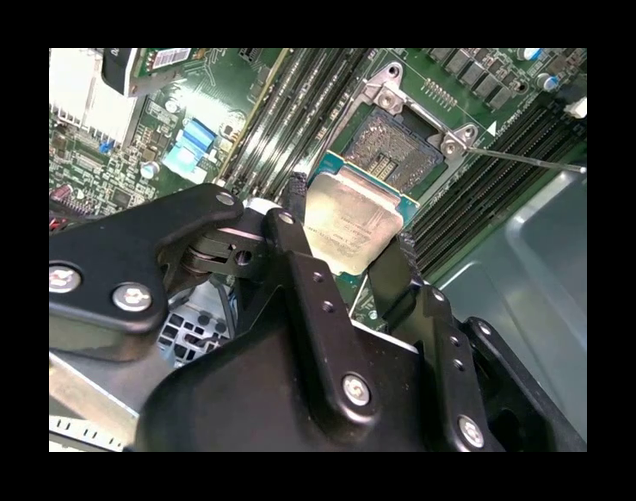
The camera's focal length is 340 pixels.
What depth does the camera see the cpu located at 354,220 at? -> Approx. 14.4 cm.
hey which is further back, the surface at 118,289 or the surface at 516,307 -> The surface at 516,307.
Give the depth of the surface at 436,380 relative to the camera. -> Approx. 7.8 cm.
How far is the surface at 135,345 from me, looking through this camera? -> Approx. 6.0 cm.
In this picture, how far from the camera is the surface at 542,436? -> Approx. 8.1 cm.
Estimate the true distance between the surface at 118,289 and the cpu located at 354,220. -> Approx. 9.9 cm.
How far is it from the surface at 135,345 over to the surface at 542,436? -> Approx. 9.3 cm.
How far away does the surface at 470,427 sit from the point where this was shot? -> Approx. 6.8 cm.
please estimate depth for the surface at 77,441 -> Approx. 25.4 cm.
